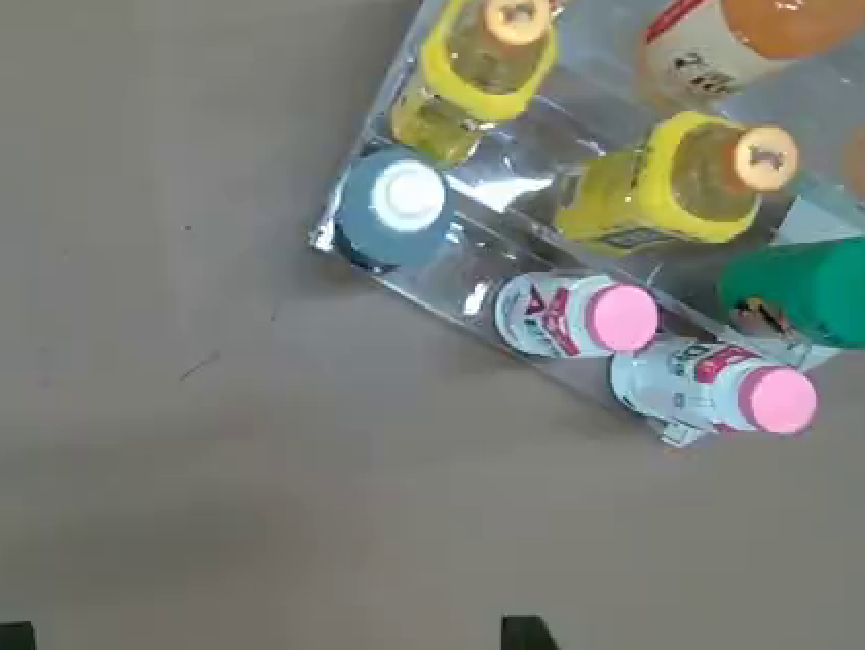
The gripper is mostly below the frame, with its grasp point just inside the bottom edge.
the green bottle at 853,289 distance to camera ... 17.2 inches.
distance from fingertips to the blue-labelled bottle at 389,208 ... 12.4 inches.
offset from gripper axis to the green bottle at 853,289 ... 11.9 inches to the right, then 2.1 inches up.
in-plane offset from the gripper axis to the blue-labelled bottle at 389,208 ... 1.8 inches to the right, then 3.8 inches up.
